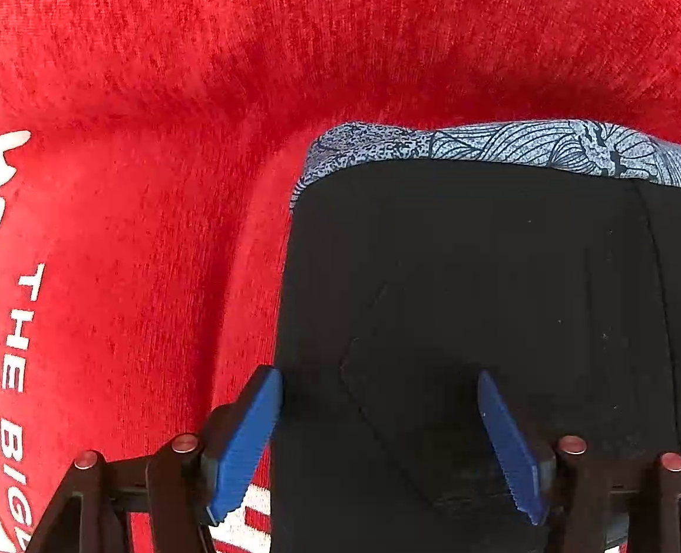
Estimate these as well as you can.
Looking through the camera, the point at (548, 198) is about 135 mm away.
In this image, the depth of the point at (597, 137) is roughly 135 mm.
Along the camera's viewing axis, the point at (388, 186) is 140 mm out.
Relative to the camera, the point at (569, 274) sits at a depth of 125 mm.
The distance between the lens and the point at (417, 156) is 142 mm.
